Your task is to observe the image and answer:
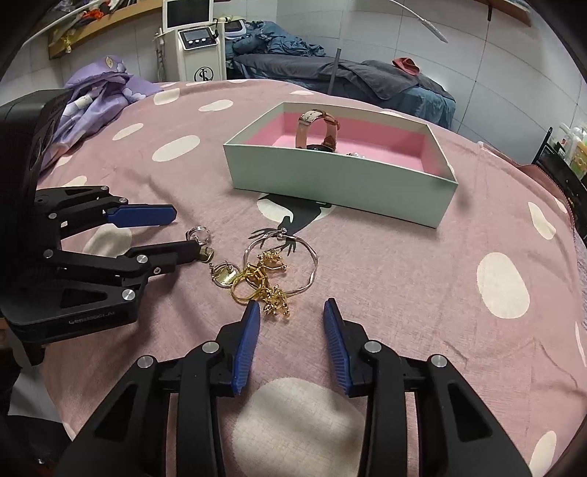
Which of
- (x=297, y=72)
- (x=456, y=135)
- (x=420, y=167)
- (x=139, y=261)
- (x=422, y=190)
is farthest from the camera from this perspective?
(x=297, y=72)

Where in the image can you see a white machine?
[194, 48]

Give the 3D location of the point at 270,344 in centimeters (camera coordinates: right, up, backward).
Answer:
(-1.2, -5.1, -11.0)

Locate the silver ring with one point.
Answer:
(198, 233)

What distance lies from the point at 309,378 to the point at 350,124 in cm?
28.5

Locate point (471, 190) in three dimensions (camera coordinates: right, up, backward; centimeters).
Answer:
(21.7, 6.9, -20.4)

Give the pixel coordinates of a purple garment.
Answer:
(99,86)

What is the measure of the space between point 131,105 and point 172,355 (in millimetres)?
649

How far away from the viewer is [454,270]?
0.139 metres

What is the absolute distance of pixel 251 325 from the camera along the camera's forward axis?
0.101 m

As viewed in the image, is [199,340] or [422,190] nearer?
[199,340]

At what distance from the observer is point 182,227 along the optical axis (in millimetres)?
169

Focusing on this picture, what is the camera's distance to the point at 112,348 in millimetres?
98

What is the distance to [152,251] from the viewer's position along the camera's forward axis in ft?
0.386

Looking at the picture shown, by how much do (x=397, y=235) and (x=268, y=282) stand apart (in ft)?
0.349

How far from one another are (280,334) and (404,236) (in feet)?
0.394

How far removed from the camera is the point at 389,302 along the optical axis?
0.128m

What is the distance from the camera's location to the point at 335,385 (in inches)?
3.70

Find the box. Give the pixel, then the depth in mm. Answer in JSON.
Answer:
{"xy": [338, 184], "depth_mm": 173}

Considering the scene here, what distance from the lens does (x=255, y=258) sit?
0.154 metres

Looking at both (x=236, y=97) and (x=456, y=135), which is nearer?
(x=456, y=135)
